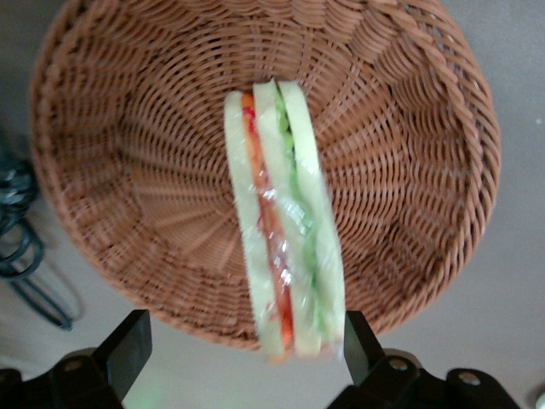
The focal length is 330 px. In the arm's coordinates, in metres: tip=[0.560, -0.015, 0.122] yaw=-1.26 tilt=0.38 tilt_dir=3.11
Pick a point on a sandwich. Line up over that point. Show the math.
Sandwich: pixel (288, 230)
Where the gripper would land: (252, 304)
Gap right in the picture ≈ 0.015 m
Gap up in the picture ≈ 0.030 m
Picture right, in the arm's axes = (cos(yaw), sin(yaw)) = (cos(-1.26), sin(-1.26)) = (0.306, -0.952)
Picture up, in the arm's axes = (-sin(yaw), cos(yaw)) = (0.952, 0.306)
Move = gap right × picture right + gap up × picture up = 0.015 × (0.306, -0.952) + 0.030 × (0.952, 0.306) = (0.033, -0.005) m
Goal = tip + move = (0.560, -0.015) + (0.033, -0.005) = (0.593, -0.020) m
Length of the move = √(0.033² + (-0.005)²) = 0.033 m
Lined up already (within 0.02 m)? 0.033 ≥ 0.02, so no
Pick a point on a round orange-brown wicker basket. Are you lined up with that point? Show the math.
Round orange-brown wicker basket: pixel (134, 76)
Where the gripper would land: (252, 304)
Gap right in the picture ≈ -0.096 m
Gap up in the picture ≈ 0.094 m
Picture right, in the arm's axes = (cos(yaw), sin(yaw)) = (cos(-1.26), sin(-1.26)) = (0.306, -0.952)
Picture up, in the arm's axes = (-sin(yaw), cos(yaw)) = (0.952, 0.306)
Move = gap right × picture right + gap up × picture up = -0.096 × (0.306, -0.952) + 0.094 × (0.952, 0.306) = (0.060, 0.120) m
Goal = tip + move = (0.560, -0.015) + (0.060, 0.120) = (0.620, 0.105) m
Length of the move = √(0.060² + 0.120²) = 0.134 m
Lined up (within 0.02 m)? 0.134 ≥ 0.02, so no
